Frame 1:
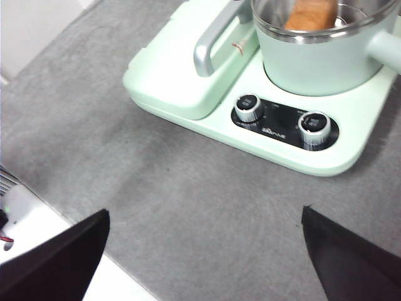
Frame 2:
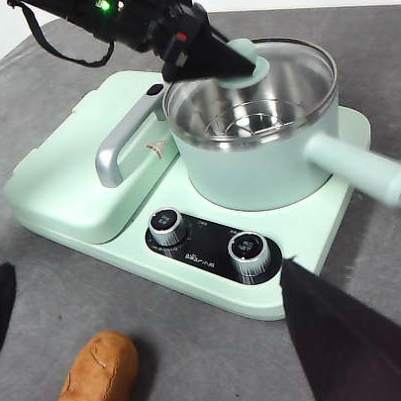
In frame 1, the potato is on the right.
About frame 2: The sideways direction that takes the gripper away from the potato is right.
